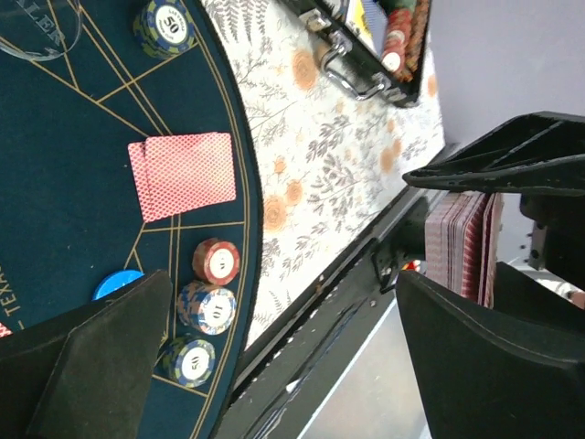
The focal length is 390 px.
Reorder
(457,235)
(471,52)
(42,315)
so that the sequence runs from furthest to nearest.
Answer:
(471,52)
(42,315)
(457,235)

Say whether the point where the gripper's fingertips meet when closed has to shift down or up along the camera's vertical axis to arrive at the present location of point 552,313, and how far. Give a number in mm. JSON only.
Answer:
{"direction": "down", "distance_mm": 26}

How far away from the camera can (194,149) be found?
342mm

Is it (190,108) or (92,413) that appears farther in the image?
(190,108)

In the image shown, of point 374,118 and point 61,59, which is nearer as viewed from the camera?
point 61,59

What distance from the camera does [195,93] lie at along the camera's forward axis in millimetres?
341

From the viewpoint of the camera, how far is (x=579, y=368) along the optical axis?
56 millimetres

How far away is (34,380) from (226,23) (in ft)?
1.203

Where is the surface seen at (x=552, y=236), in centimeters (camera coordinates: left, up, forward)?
(-14.2, -0.9, 21.4)

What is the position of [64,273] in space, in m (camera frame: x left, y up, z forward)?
(0.158, -0.038, 0.270)

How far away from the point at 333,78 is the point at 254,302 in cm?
29.2

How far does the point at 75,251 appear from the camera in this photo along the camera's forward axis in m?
0.274

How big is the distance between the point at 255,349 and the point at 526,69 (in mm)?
669

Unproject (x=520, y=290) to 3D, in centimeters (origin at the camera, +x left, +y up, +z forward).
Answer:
(-12.0, -3.7, 20.6)

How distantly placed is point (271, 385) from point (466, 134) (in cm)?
65.7

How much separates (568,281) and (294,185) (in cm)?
29.5

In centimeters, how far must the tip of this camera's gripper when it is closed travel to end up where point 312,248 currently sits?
33.8

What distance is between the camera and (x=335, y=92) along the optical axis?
501 millimetres

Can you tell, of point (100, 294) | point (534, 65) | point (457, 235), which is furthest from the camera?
point (534, 65)

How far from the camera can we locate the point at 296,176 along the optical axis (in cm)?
45.6

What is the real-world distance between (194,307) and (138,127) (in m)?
0.150

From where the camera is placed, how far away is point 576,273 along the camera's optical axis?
200 millimetres

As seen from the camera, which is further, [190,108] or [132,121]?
[190,108]

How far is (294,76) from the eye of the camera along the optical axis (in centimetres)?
44.2

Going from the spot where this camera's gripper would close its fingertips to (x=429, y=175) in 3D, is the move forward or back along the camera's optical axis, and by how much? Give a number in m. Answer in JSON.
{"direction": "forward", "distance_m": 0.045}

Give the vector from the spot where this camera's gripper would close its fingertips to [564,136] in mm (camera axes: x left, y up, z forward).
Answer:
(-132, 60, 37)

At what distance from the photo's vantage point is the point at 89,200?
27.9cm
